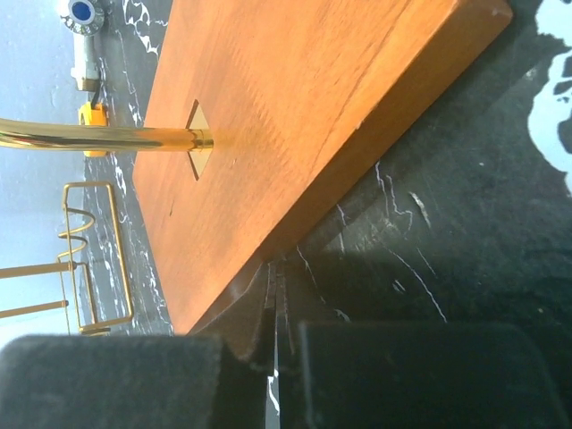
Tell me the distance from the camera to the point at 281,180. Around 11.8 cm.
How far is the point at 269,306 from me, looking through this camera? Around 9.8 cm.
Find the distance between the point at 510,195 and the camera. Around 8.2 cm.
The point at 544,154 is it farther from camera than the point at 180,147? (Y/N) N.
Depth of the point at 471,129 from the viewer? Around 8.7 cm.
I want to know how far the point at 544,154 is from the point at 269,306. Around 6.9 cm.
